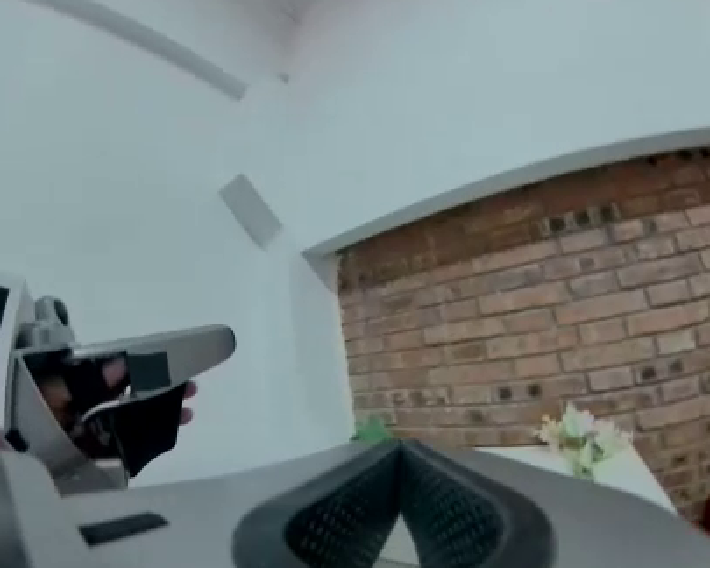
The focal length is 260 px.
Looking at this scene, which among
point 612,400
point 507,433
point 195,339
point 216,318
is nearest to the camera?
point 195,339

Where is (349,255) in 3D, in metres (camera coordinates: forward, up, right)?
(0.952, 0.104, -0.020)

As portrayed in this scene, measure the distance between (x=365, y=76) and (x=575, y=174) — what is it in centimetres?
75.4

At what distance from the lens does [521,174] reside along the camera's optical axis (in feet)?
1.729

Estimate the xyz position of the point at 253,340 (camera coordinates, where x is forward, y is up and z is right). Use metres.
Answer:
(0.818, -0.176, -0.325)

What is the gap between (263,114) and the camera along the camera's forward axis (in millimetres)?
999

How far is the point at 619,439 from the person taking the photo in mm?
323

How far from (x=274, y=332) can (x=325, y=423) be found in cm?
32.5

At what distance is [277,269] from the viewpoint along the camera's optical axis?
0.852 metres

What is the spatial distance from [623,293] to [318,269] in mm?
906

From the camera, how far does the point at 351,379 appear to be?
87.4 centimetres

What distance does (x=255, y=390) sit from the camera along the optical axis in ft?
2.511

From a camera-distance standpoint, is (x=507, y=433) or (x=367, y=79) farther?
(x=367, y=79)

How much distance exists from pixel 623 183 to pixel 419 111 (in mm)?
584

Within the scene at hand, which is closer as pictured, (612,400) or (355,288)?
(612,400)

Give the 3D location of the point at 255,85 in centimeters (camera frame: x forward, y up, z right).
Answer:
(99.2, 84.8, -45.1)

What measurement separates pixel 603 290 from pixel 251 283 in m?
1.017

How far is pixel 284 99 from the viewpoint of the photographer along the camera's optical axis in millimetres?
1103

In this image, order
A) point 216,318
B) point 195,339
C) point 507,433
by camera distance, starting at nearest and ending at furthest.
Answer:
point 195,339, point 507,433, point 216,318

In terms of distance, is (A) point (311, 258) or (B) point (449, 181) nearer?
(B) point (449, 181)

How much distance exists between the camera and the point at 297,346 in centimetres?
77.5

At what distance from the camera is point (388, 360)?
79.9 cm

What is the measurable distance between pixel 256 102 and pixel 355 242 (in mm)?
732
